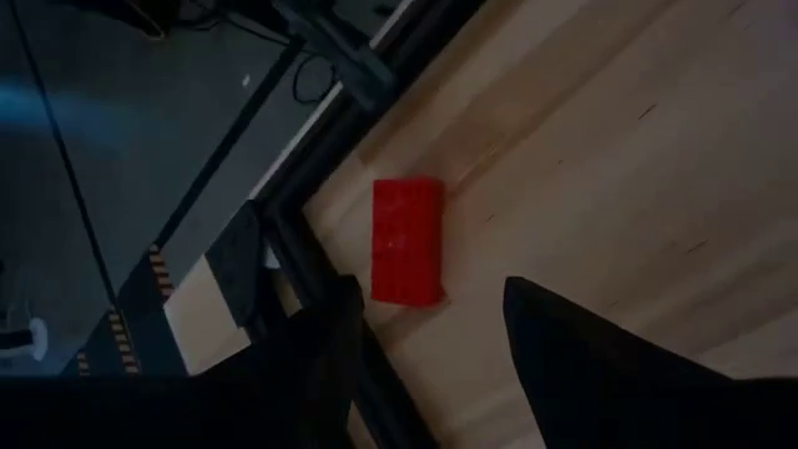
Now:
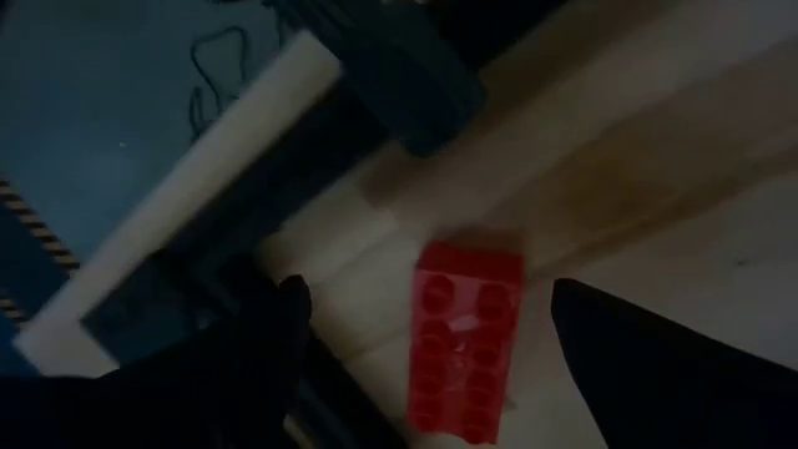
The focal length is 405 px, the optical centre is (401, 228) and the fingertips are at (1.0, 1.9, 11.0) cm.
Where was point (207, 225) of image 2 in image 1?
[279, 177]
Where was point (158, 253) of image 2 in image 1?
[252, 200]
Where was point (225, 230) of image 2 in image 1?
[287, 178]
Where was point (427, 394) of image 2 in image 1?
[381, 260]
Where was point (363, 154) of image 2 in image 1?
[361, 136]
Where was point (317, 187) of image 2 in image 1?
[338, 162]
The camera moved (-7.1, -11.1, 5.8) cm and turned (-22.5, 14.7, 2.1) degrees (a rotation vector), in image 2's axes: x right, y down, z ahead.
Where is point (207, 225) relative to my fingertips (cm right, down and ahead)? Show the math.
In image 1: (279, 177)
Lens distortion: small
With the camera's turn undone = (279, 177) rotated by (22.5, -14.7, -2.1) degrees = (116, -16)
Parallax in y = -16 - 225 = -241 px
Pixels from centre = -16 - 228 = -244 px
Depth = (focal length * move down - pixels from centre * move ahead) / parallax = (405 * (-11.1) - (-244) * 5.8) / (-241) = (-4495.5 - (-1415.2)) / (-241) = -3080.3 / (-241) = 12.8 cm
Right of the camera = (x - centre x) * depth / focal length = (207 - 401) * 12.8 / 405 = -6.1 cm
Down from the camera = (y - centre y) * depth / focal length = (225 - 228) * 12.8 / 405 = -0.1 cm
From the fingertips = (right, down, depth) - fingertips = (-6.1, -0.1, 12.8) - (1.0, 1.9, 11.0) = (-7.1, -2.0, 1.8) cm
Would closing now pinch that exact spot? no
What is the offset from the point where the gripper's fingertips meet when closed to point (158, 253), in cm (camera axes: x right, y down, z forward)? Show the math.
In image 1: (252, 200)
Lens distortion: small
With the camera's turn undone = (252, 200) rotated by (22.5, -14.7, -2.1) degrees = (84, 16)
Parallax in y = 16 - 253 = -237 px
Pixels from centre = 16 - 228 = -212 px
Depth = (focal length * move down - pixels from centre * move ahead) / parallax = (405 * (-11.1) - (-212) * 5.8) / (-237) = (-4495.5 - (-1229.6)) / (-237) = -3265.9 / (-237) = 13.8 cm
Right of the camera = (x - centre x) * depth / focal length = (158 - 401) * 13.8 / 405 = -8.3 cm
Down from the camera = (y - centre y) * depth / focal length = (253 - 228) * 13.8 / 405 = 0.9 cm
From the fingertips = (right, down, depth) - fingertips = (-8.3, 0.9, 13.8) - (1.0, 1.9, 11.0) = (-9.3, -1.0, 2.8) cm
Would closing now pinch that exact spot? no
